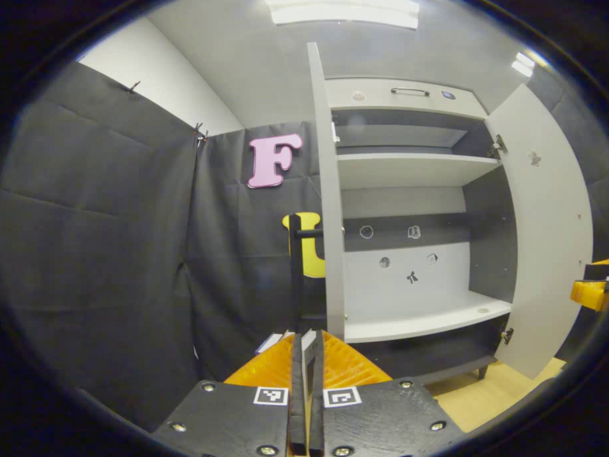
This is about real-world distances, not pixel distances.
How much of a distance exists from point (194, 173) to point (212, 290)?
0.563 m

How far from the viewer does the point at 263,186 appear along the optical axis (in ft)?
2.416

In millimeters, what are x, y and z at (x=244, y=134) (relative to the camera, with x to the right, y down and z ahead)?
(-261, -462, 812)

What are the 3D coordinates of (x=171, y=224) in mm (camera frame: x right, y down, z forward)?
(-554, -21, 760)

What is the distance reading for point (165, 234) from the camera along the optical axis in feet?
2.470

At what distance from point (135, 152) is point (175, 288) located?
68.8 cm

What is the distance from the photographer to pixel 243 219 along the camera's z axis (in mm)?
744

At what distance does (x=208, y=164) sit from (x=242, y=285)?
579 mm

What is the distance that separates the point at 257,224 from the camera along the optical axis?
2.356ft

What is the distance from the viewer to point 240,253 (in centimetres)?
72.5

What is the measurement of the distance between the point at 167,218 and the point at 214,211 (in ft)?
0.752

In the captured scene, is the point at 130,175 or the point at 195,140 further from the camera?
the point at 195,140

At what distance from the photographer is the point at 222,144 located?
81.9 centimetres

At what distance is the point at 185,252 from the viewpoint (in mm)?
784

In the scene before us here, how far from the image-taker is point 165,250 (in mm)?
740

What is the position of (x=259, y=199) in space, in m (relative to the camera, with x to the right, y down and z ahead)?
(-0.158, -0.118, 0.731)

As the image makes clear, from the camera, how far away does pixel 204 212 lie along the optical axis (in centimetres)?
78.0

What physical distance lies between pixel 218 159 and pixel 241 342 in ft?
2.777

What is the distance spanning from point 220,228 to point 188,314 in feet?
1.461
